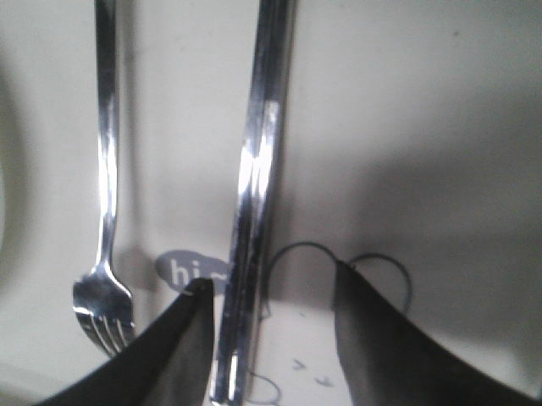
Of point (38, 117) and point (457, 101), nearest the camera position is point (457, 101).
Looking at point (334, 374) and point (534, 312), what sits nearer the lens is point (534, 312).
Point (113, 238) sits 0.150 m from the camera.
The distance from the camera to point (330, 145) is 0.125 m.
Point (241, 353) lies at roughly 0.153 m from the camera.
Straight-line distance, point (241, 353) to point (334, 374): 0.034 m.
